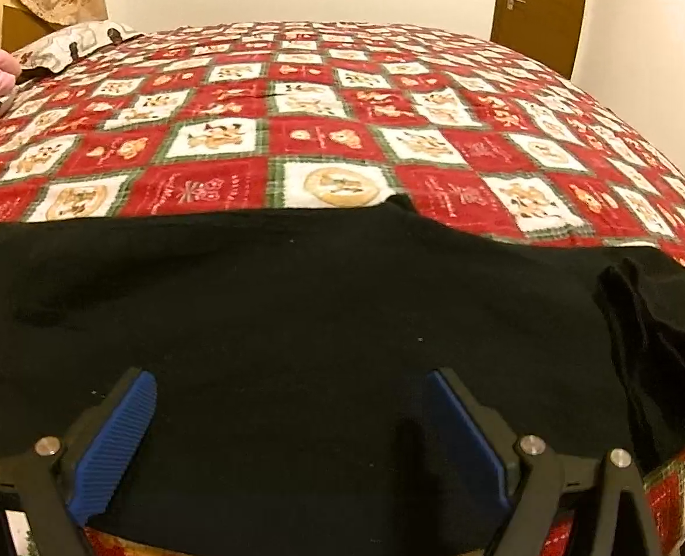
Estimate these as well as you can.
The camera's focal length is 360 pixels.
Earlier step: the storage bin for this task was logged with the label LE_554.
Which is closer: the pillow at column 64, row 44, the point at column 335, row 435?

The nearer one is the point at column 335, row 435.

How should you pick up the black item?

Pinch an edge and lift gently

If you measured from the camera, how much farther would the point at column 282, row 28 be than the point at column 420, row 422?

By about 77.0 cm.

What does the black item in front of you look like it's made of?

Soft woven fabric

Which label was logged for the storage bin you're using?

The storage bin was logged as LE_554.

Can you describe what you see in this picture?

A black cloth lies spread out near the edge of a bed with a red, white and green patchwork-patterned cover, with your two blue-padded gripper fingers in front of it.

